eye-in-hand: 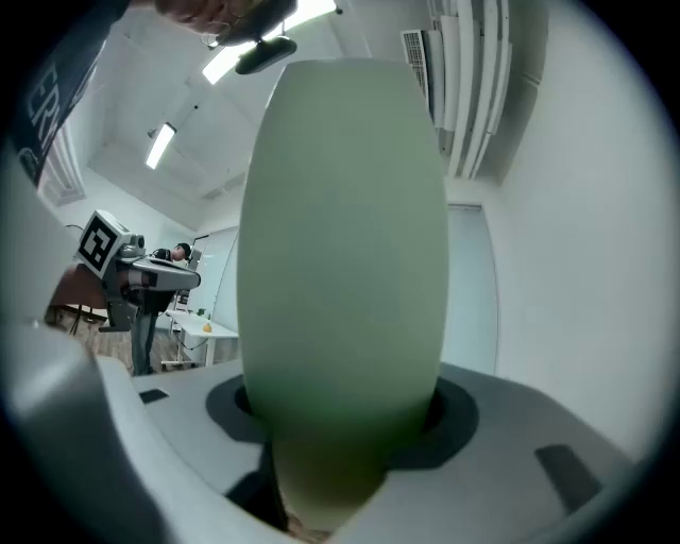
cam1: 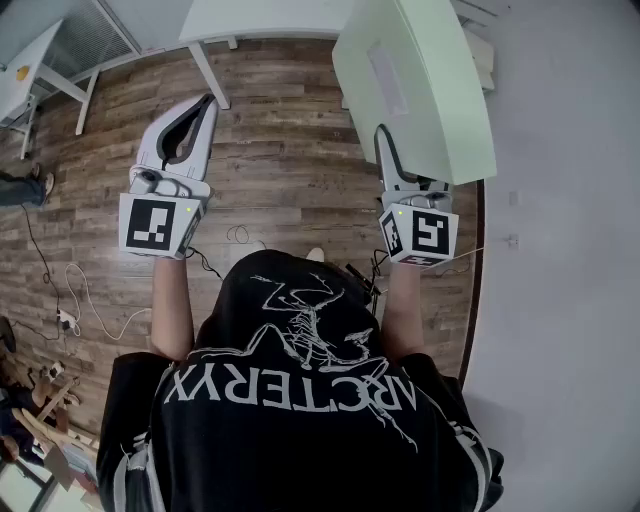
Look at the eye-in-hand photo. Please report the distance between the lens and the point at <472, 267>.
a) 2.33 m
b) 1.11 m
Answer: b)
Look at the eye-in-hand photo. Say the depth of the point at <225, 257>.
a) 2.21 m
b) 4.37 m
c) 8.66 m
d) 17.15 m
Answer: a)
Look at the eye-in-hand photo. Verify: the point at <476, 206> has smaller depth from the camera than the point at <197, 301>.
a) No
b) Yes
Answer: b)
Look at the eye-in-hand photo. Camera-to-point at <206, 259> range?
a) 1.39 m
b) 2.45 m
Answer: b)
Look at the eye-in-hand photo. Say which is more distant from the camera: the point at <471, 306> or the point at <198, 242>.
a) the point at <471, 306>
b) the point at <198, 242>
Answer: b)
